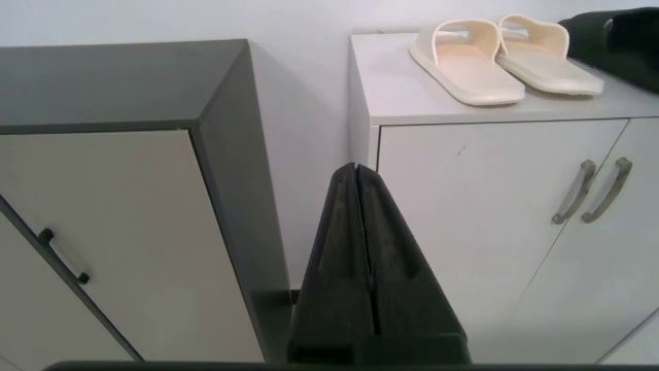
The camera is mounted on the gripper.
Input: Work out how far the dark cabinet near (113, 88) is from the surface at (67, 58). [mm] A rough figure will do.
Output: The Euclidean distance from the dark cabinet near (113, 88) to the surface at (67, 58) measures 159 mm.
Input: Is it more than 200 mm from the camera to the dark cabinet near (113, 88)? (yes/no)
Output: Yes.
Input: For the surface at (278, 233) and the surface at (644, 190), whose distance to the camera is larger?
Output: Of the surface at (278, 233) and the surface at (644, 190), the one sitting further away is the surface at (278, 233).
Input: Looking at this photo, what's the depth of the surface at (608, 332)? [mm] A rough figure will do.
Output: Relative to the camera, the surface at (608, 332) sits at a depth of 570 mm.
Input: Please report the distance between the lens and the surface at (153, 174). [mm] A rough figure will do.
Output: The distance between the camera and the surface at (153, 174) comes out to 332 mm.
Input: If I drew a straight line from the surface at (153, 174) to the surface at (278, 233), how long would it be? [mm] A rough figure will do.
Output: In the real scene, the surface at (153, 174) and the surface at (278, 233) are separated by 413 mm, point to point.
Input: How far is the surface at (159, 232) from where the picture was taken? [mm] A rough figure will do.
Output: The estimated depth of the surface at (159, 232) from the camera is 384 mm.
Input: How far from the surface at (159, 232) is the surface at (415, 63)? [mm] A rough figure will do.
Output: The direct distance between the surface at (415, 63) and the surface at (159, 232) works out to 357 mm.
